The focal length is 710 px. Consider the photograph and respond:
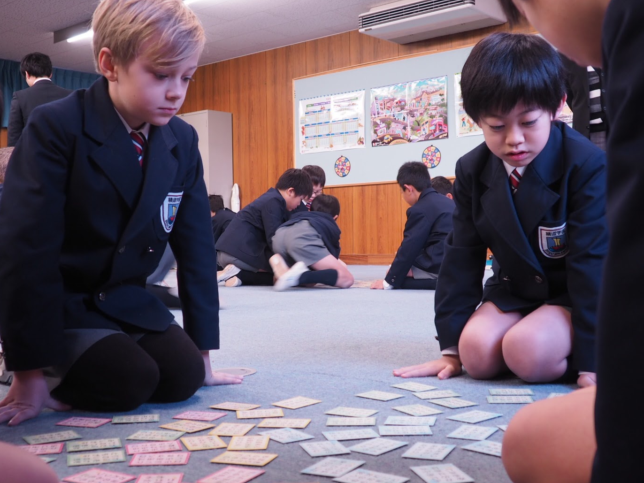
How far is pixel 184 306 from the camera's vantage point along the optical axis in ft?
6.21

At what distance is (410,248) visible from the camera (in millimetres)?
4788

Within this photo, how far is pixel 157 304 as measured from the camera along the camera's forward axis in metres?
1.84

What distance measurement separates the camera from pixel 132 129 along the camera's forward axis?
172cm

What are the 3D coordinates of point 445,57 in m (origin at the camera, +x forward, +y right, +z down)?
(7.23, 1.25, -1.87)

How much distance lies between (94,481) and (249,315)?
2.41 meters

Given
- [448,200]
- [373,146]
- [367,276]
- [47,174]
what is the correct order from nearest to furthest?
1. [47,174]
2. [448,200]
3. [367,276]
4. [373,146]

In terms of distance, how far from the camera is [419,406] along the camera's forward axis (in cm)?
159

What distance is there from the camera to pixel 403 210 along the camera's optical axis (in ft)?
25.4

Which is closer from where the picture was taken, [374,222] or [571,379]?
[571,379]

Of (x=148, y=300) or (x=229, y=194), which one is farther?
(x=229, y=194)

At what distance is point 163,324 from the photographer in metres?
1.78

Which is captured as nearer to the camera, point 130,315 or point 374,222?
point 130,315

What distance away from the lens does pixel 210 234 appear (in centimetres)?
194

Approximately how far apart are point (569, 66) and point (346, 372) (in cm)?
164

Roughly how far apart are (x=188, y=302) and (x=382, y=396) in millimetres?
574

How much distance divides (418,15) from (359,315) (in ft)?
13.8

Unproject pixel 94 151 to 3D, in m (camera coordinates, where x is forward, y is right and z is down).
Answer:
(1.62, -0.53, -0.21)

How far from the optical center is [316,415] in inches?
60.1

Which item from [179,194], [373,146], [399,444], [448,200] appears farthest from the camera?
[373,146]

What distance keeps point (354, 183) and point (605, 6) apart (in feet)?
23.9

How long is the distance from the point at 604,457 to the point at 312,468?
23.2 inches

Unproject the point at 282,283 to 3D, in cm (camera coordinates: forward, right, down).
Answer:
(514, -29, 30)
